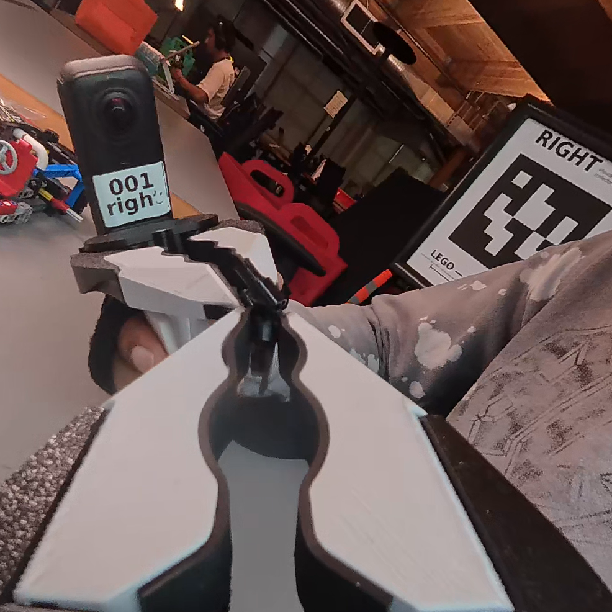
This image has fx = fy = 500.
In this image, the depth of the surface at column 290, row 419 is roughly 390mm.
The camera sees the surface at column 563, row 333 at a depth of 356mm.
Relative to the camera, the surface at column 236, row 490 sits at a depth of 310mm.
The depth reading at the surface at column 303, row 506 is 74mm.
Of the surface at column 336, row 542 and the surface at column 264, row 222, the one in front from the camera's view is the surface at column 336, row 542.
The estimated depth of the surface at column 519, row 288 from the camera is 431mm.
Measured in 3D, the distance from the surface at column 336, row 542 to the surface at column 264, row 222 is 970mm.
